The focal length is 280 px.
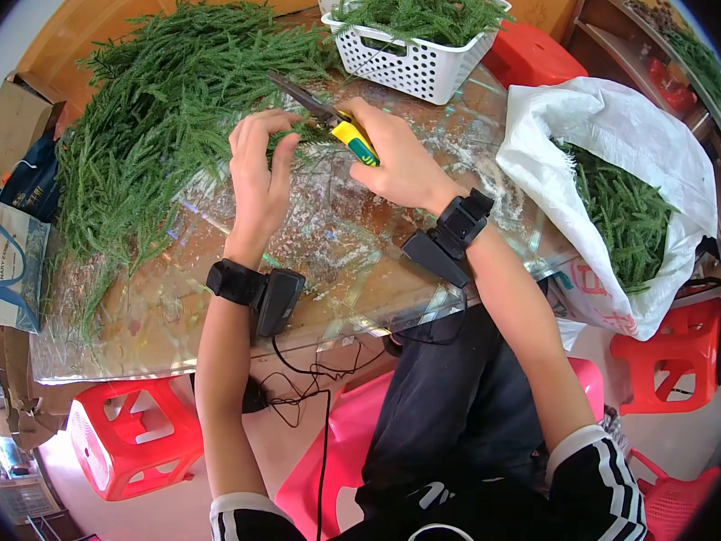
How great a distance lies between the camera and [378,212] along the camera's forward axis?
1.006 ft

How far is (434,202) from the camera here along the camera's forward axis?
223 mm

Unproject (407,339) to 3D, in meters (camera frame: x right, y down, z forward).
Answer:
(0.078, 0.114, 0.443)

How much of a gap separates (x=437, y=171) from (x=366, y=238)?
0.370 feet

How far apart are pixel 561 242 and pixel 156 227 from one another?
568mm

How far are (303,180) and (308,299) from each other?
146mm

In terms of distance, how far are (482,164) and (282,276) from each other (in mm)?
270

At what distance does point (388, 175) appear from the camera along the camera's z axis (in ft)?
0.682

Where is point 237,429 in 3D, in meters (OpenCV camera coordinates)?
(-0.125, 0.166, 0.231)

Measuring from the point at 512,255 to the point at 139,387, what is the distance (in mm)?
1020

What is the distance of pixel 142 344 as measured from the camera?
0.992 ft

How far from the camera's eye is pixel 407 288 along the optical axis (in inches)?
11.48

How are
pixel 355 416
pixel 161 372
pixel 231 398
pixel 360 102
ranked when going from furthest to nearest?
pixel 355 416, pixel 161 372, pixel 231 398, pixel 360 102

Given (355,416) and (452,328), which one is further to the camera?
(355,416)

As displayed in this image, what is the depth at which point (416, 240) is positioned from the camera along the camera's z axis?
0.254m

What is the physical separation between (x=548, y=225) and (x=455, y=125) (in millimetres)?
181

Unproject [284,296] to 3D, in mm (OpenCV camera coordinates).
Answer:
(-72, 25, 255)

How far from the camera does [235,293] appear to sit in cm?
24.0

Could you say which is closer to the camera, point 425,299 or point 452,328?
point 425,299

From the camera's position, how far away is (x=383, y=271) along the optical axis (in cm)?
29.4

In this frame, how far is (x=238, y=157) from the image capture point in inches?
7.79

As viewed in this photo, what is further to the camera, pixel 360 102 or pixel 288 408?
pixel 288 408

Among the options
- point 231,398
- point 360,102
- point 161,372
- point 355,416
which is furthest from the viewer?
point 355,416
